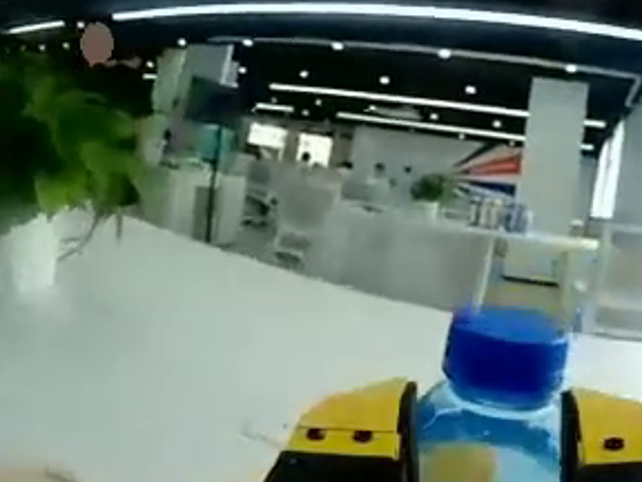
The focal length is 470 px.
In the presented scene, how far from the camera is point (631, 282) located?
170.4 cm

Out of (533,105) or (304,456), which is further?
(533,105)

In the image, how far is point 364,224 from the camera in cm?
114.1

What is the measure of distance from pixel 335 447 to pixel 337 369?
1.745 ft

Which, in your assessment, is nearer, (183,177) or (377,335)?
(377,335)

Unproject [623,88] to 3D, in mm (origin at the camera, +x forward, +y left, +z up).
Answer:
(3897, -3025, 1533)

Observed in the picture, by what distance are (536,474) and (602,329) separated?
1.944m

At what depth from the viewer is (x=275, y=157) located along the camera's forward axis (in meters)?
5.038

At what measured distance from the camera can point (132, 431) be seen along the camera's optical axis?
38.4 centimetres

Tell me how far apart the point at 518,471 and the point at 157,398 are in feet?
1.350

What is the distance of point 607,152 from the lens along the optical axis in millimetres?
4178

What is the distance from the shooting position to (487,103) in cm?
434.7

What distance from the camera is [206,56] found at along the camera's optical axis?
4628 millimetres

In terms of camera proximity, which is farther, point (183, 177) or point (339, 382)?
point (183, 177)

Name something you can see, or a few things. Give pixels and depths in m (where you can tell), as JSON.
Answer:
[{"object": "potted plant", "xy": [14, 157]}, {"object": "blue cap", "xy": [504, 351], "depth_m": 0.131}]

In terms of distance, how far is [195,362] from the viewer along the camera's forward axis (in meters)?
0.561

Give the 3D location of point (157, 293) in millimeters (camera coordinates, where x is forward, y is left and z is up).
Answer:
(787, 290, -97)

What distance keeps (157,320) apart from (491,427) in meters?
0.613
